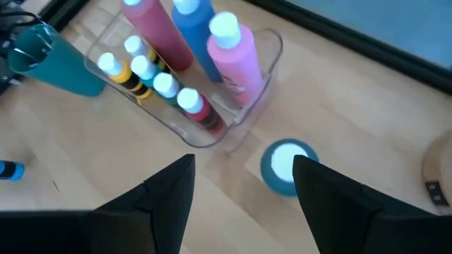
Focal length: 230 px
How much must you move, and which ways, to put your fingers on the white cap @ column 223, row 25? In cm, please.

The fingertips need to go 1.2 cm to the left, 6.8 cm up and 13.8 cm forward.

by how far is the pink bottle @ column 231, row 46 above or below the gripper axis in the wrist cam image
In cm, please.

Roughly 4.9 cm up.

How would you describe where the blue bottle @ column 192, row 13 is, relative to the fingers, on all three gripper axes? In cm, please.

Should be 4.7 cm to the left, 8.3 cm up and 18.8 cm forward.

How far should the end effector advance along its axis to be level with the pink bottle @ column 231, row 46? In cm, please.

Approx. 14.6 cm.

